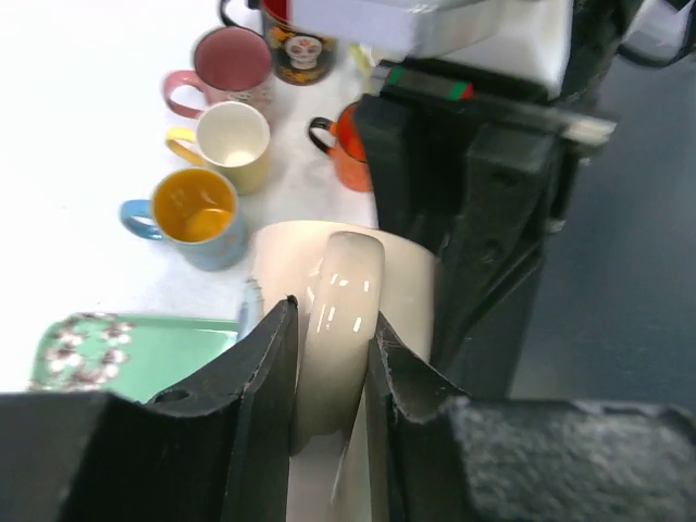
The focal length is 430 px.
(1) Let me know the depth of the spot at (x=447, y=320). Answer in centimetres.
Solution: 18.0 centimetres
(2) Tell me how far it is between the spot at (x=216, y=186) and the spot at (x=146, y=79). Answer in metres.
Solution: 0.246 metres
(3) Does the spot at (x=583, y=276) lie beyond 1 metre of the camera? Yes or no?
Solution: no
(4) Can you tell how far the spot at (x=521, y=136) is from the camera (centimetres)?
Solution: 12.3 centimetres
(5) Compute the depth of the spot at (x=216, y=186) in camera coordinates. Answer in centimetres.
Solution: 45.5 centimetres
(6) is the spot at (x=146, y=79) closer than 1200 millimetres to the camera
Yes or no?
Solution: yes
